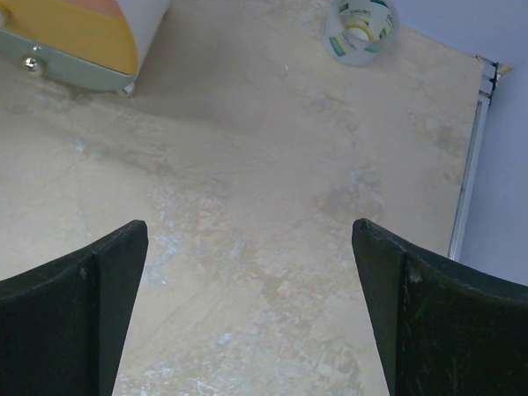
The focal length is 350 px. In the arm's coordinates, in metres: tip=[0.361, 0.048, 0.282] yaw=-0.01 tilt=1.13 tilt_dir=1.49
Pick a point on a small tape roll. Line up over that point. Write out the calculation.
Small tape roll: at (360, 26)
Where the gripper would land: (215, 254)
Offset right in the image ≈ 0.197 m
Offset up in the image ≈ 0.319 m
Image right, in the arm's axes = (cos(yaw), sin(yaw)) = (cos(-0.01), sin(-0.01)) = (1.000, -0.010)
Image up, in the arm's axes = (-sin(yaw), cos(yaw)) = (0.010, 1.000)
Move = offset right * image right + offset up * image up = 0.197 * (1.000, -0.010) + 0.319 * (0.010, 1.000) = (0.200, 0.317) m
Goal = tip + move = (0.361, 0.048) + (0.200, 0.317) = (0.561, 0.365) m
Distance to move = sqrt(0.200^2 + 0.317^2) = 0.375 m
Lined up before the move (within 0.02 m)? 0.375 >= 0.02, so no
